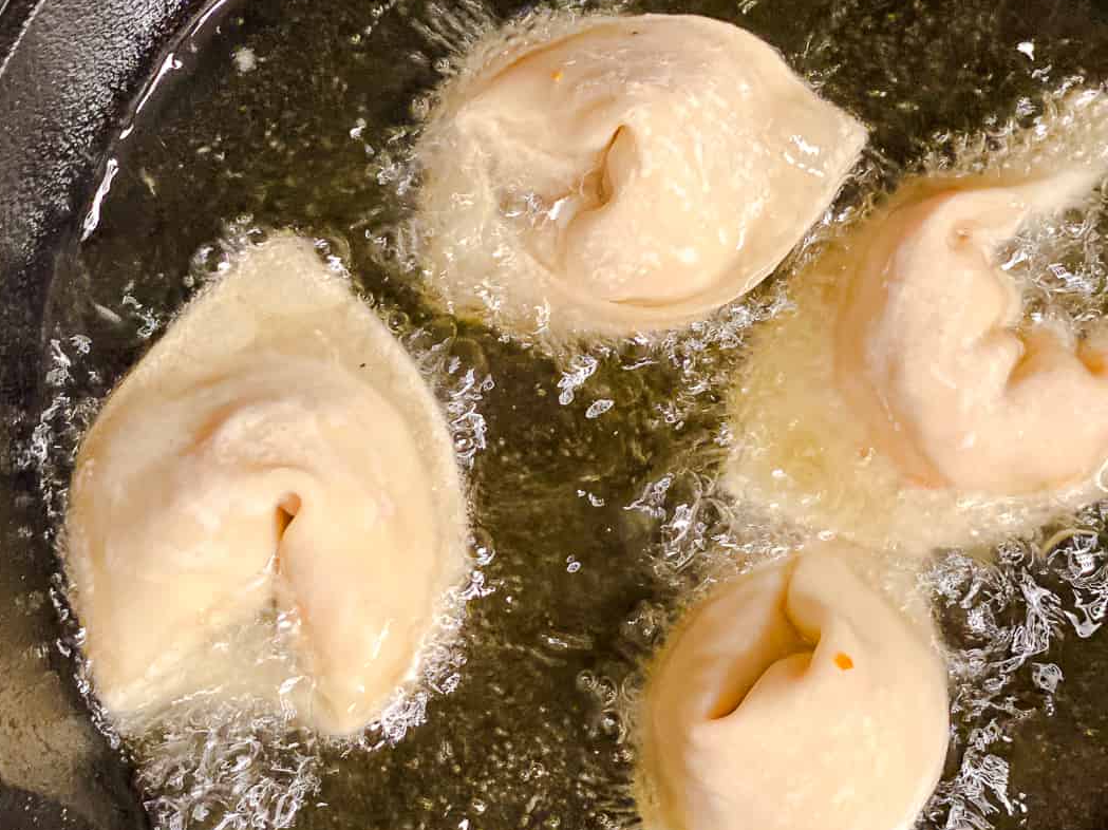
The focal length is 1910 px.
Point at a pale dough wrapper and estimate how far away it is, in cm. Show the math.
Location: (267, 504)
Endpoints: (229, 693), (314, 250)
Size in pixels = sqrt((314 - 229)**2 + (693 - 250)**2) = 451 px
Physical size ~ 8.3 cm
Depth = focal length * physical size / size in pixels = 1910 * 8.3 / 451 = 35.2 cm
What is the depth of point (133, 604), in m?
0.348
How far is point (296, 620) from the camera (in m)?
0.355
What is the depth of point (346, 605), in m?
0.347
